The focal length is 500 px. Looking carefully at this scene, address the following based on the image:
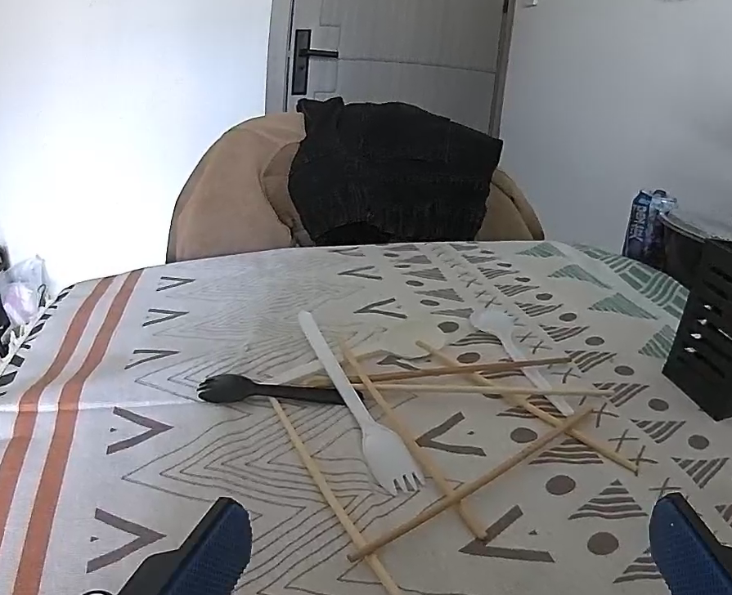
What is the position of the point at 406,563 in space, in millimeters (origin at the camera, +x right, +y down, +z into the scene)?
(15, 122, 209)

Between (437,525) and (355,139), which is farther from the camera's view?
(355,139)

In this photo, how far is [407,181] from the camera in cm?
67.0

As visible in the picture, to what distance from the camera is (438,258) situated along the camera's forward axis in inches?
22.75

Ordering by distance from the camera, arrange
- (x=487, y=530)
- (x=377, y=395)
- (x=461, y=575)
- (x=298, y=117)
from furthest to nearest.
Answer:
(x=298, y=117), (x=377, y=395), (x=487, y=530), (x=461, y=575)

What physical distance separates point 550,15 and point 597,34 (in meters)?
0.270

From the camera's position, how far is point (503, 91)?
70.78 inches

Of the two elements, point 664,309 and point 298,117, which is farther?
point 298,117

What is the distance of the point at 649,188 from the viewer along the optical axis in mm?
1138

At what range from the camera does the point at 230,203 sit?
2.048 feet

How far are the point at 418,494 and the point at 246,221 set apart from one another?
0.458 metres

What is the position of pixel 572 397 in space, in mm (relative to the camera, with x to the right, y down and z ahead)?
(144, 69, 326)

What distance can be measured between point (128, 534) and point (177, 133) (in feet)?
5.302

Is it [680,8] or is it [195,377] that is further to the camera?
[680,8]

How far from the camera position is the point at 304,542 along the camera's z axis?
0.220 metres

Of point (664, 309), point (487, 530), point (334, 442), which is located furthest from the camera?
point (664, 309)

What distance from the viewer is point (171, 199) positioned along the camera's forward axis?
1668 mm

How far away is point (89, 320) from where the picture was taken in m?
0.424

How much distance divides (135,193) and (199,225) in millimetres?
1201

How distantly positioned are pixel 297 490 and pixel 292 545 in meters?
0.037

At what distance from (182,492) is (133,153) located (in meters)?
1.615

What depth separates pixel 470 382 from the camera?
0.348 m

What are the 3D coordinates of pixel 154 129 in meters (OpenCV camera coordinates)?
(-0.733, -0.582, 1.553)
